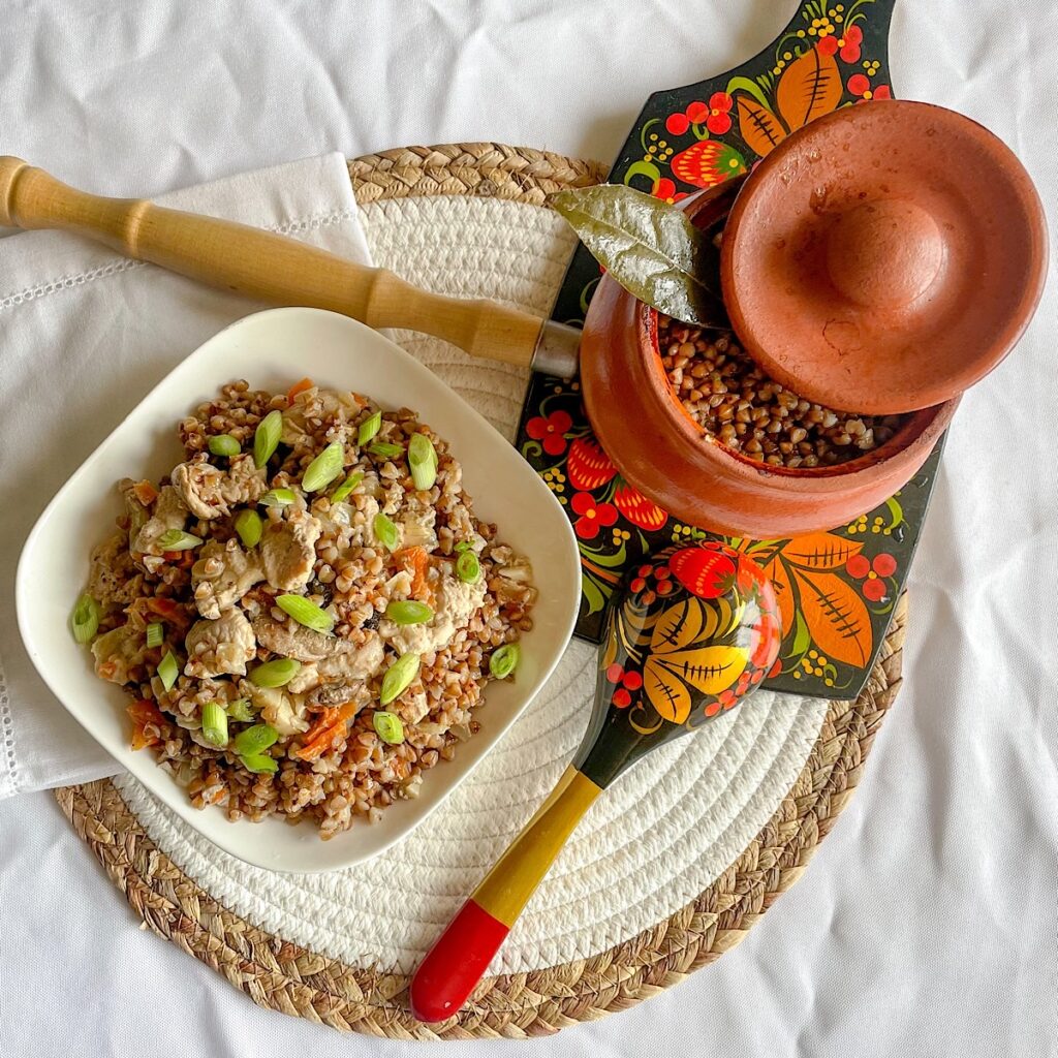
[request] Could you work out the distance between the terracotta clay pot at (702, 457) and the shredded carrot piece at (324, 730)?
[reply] roughly 6.9 in
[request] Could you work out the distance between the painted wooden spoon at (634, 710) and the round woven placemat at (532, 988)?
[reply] roughly 5.0 in
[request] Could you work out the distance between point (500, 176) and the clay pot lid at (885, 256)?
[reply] roughly 8.1 in
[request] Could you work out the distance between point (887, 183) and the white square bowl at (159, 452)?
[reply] roughly 11.7 in
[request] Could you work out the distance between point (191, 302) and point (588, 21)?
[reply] roughly 8.5 in
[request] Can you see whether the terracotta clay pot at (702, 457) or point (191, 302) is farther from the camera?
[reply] point (191, 302)
